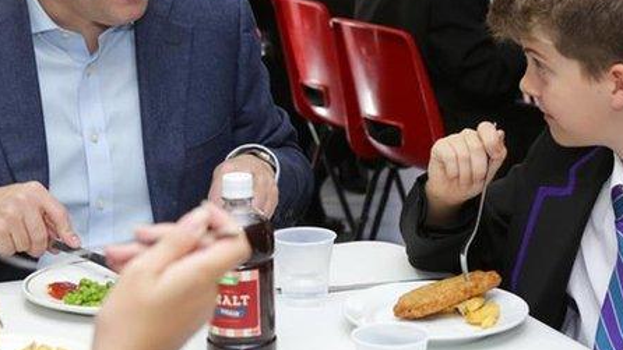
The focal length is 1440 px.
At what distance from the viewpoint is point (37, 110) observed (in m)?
2.44

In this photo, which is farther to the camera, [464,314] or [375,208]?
[375,208]

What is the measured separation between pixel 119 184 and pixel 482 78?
2216mm

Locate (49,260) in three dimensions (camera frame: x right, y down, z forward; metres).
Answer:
(-0.43, 0.14, 2.37)

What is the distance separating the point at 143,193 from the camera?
253cm

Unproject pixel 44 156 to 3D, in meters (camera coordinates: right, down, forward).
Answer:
(-0.46, -0.03, 2.45)

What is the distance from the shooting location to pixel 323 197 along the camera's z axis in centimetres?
612

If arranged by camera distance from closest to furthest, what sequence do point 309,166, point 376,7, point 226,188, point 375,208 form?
point 226,188, point 309,166, point 376,7, point 375,208

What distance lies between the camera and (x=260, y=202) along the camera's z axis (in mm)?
2236

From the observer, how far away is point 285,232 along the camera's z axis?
209 centimetres

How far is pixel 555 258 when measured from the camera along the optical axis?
216 centimetres

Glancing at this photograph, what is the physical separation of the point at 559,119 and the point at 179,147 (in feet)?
2.26

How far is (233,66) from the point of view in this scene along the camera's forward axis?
8.57ft

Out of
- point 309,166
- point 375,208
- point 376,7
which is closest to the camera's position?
point 309,166

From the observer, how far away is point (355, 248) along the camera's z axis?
2.40 metres

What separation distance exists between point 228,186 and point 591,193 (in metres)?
0.68

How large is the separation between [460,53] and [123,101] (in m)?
2.15

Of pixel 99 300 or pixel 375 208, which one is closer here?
pixel 99 300

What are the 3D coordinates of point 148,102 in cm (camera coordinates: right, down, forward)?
(-28, -13, 252)

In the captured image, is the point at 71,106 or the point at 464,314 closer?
the point at 464,314

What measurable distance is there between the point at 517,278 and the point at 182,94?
0.69m

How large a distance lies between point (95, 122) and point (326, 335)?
0.76 metres

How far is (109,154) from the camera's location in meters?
2.50
